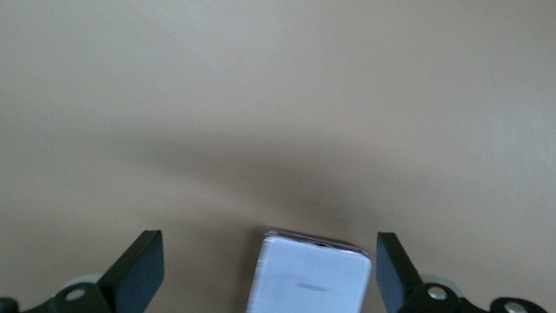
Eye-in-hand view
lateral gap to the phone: right 2 centimeters
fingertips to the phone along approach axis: 6 centimeters
